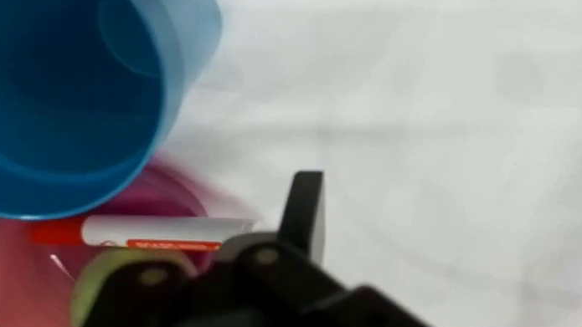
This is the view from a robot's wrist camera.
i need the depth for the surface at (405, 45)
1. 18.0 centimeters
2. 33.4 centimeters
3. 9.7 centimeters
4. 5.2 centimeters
2.
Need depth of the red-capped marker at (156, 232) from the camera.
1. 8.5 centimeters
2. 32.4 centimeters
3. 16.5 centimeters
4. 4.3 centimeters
2.
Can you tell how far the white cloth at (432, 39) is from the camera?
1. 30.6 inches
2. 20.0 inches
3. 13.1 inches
3.
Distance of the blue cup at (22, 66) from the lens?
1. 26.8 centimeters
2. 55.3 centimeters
1.
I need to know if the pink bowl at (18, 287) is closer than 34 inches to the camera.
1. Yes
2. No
1.
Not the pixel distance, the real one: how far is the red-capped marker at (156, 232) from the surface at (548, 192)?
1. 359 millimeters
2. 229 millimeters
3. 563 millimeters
2.
